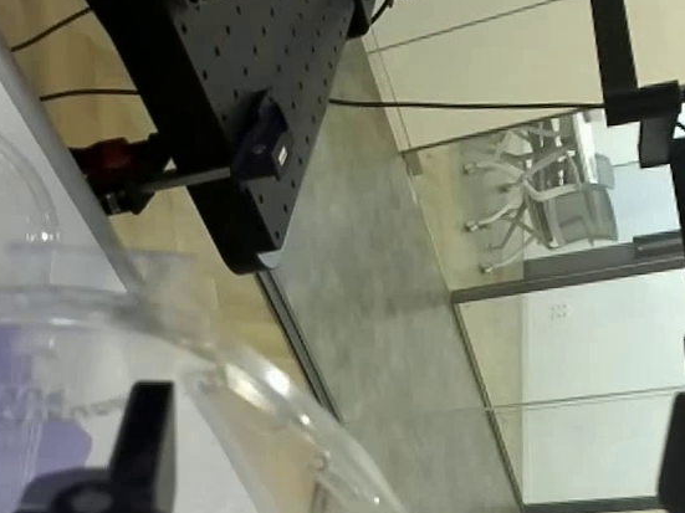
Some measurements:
Compute the depth of point (611,343) in camera coordinates.
Answer:
16.0 feet
Depth reading at point (427,432)?
Answer:
13.0 feet
i need the depth for point (536,297)
Answer:
16.2 feet
What's the z-distance of point (475,138) from the camera?
Answer:
16.0 feet
How far is point (37,140) from me, looking through this camera?
Answer:
1.5 feet
distance from camera to point (470,440)?
Answer:
15.5 feet
How far off is point (514,323) from whoever took this picture?
Answer:
16.4 feet
